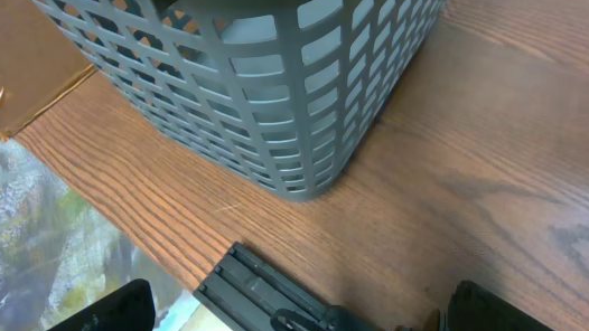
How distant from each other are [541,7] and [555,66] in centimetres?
11.0

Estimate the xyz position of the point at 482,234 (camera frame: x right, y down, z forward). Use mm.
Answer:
(173, 63, 330)

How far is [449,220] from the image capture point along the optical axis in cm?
34.1

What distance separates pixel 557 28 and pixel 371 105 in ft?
1.04

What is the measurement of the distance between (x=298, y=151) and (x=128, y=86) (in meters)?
0.15

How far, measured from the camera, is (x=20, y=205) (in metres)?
0.45

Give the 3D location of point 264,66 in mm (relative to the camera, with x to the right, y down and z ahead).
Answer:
(-15, -50, 186)

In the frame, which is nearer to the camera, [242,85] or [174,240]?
[242,85]

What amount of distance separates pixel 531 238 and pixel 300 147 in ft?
0.78

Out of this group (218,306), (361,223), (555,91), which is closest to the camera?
(218,306)

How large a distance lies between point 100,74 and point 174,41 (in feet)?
1.34

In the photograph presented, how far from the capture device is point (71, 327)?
68mm

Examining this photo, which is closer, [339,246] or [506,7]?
[339,246]

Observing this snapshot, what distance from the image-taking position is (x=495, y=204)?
344 millimetres

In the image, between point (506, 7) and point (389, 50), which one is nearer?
point (389, 50)

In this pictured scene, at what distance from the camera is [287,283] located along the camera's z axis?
12.63 inches

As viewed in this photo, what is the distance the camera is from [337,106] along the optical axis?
233mm

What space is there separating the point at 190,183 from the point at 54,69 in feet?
0.89

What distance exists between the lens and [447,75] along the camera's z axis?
434mm

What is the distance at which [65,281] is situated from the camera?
0.38m

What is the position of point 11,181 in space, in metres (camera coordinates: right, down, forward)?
(-0.367, 0.021, 0.470)

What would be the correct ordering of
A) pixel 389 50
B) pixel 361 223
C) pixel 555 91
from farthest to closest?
pixel 555 91
pixel 361 223
pixel 389 50

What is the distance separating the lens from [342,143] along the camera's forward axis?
0.29 metres
